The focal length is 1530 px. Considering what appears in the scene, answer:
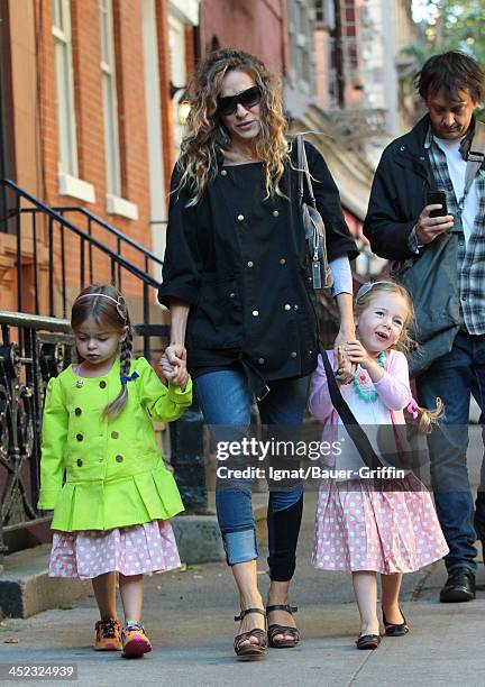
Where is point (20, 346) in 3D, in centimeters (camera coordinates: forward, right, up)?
(686, -99, -1)

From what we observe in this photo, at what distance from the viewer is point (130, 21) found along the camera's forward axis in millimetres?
13656

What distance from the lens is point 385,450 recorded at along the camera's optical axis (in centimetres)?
529

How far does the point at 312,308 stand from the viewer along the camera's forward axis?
531 centimetres

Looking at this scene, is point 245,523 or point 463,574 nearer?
point 245,523

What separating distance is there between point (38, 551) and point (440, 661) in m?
2.72

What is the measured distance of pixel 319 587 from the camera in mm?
6902

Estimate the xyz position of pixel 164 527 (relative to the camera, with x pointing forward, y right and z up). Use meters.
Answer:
(5.39, -0.27, -0.65)

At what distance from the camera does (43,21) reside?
437 inches

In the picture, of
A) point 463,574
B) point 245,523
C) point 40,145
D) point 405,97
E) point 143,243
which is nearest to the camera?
point 245,523

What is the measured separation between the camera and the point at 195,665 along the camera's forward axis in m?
4.99

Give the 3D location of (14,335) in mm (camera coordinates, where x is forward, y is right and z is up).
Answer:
(9727, -1452, 53)

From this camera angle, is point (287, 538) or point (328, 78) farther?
point (328, 78)

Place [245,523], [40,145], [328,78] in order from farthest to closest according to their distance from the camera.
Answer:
[328,78] → [40,145] → [245,523]

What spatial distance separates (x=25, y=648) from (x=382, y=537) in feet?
4.37

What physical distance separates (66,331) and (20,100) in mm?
3593

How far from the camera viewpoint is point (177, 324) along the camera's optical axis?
5234 mm

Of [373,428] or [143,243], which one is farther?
[143,243]

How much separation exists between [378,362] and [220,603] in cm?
169

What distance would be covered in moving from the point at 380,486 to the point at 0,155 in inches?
226

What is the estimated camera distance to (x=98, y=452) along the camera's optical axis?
17.4 ft

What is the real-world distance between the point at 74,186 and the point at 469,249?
586 cm

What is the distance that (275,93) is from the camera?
5312 mm
